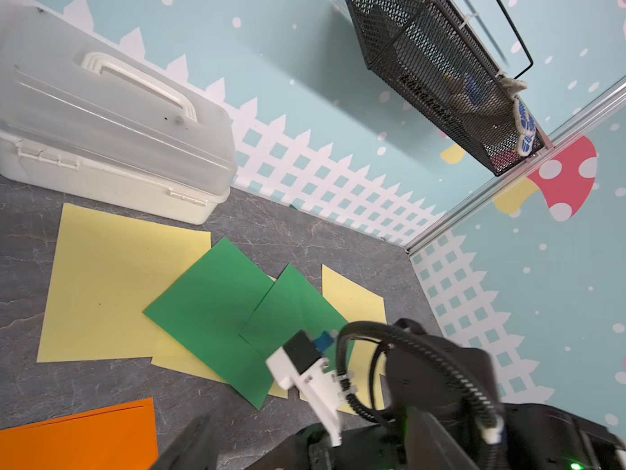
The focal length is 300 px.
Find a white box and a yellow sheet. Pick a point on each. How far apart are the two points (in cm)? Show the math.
White box: at (96, 129), depth ≈ 33.0 cm
Yellow sheet: at (120, 257), depth ≈ 39.2 cm
Offset in the image plane ≈ 13.0 cm
Depth offset = 39.2 - 33.0 = 6.2 cm
Straight-line distance = sqrt(offset in the image plane^2 + depth offset^2) = sqrt(13.0^2 + 6.2^2) = 14.4 cm
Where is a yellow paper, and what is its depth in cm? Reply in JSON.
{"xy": [358, 304], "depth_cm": 66.2}
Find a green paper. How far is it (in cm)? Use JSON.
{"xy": [205, 308], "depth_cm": 42.8}
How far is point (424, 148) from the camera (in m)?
0.70
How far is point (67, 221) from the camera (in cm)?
37.5
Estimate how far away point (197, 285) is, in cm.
44.0
